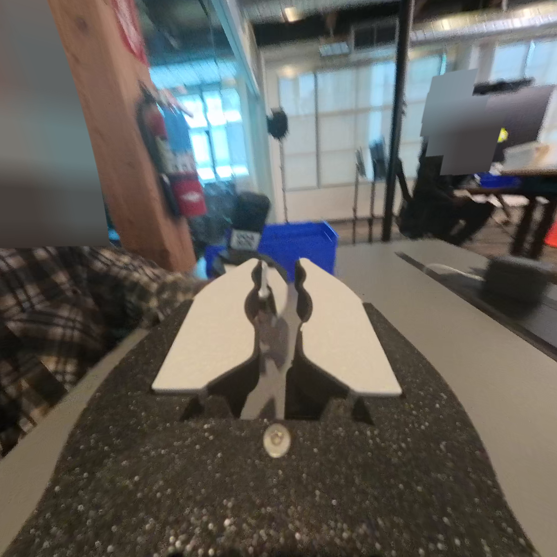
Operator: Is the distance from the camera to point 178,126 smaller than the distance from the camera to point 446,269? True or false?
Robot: False
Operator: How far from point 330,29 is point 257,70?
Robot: Estimated: 1208 mm.
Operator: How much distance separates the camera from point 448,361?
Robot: 281 mm.
